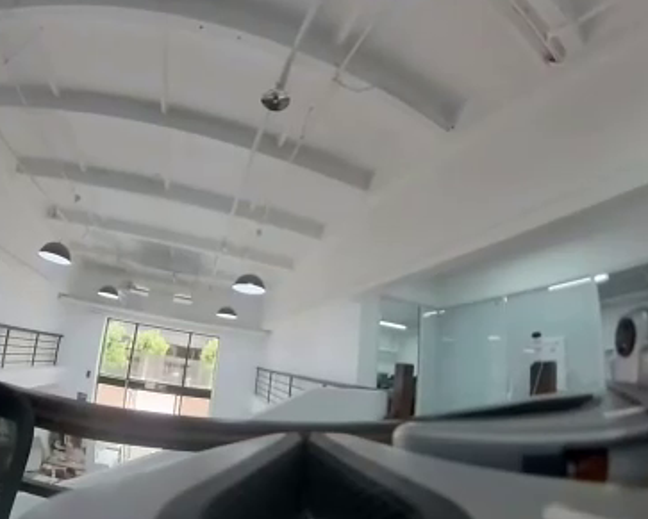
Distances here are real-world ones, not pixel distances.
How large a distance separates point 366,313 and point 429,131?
8.217ft

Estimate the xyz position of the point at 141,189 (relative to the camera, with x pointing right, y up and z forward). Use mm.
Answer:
(-2831, 1188, 3710)

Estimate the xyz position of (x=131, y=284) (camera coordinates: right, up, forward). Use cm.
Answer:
(-442.9, -46.6, 529.3)

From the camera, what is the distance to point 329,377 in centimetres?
396.3

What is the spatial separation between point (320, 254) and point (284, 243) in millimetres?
804

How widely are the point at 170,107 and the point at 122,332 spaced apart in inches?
192.87

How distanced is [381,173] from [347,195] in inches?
24.72

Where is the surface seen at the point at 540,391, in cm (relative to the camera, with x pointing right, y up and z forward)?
(139.9, -78.0, 135.3)

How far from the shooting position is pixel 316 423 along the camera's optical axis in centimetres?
62.9

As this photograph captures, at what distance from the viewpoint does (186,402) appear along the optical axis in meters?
4.88

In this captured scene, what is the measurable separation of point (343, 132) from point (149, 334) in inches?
218.87

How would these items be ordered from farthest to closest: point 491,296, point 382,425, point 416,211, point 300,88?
1. point 491,296
2. point 416,211
3. point 300,88
4. point 382,425

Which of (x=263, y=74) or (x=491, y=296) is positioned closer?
(x=263, y=74)

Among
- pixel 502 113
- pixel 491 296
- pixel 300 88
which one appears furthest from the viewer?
pixel 491 296

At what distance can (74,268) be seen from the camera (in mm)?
4850

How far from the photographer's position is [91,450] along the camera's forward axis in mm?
3350

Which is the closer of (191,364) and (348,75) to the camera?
(348,75)

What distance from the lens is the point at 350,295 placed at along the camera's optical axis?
3.79 m

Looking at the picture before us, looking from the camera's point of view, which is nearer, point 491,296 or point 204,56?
point 204,56

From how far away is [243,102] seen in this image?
9.057 ft

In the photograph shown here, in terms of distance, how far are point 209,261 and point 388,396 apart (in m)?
4.78

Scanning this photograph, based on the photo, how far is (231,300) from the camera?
6003 millimetres

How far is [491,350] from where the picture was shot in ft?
11.54
